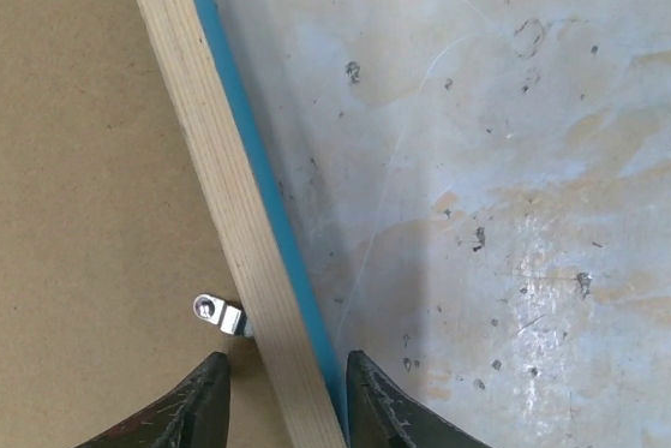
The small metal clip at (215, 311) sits 28 mm from the gripper's fingertips.
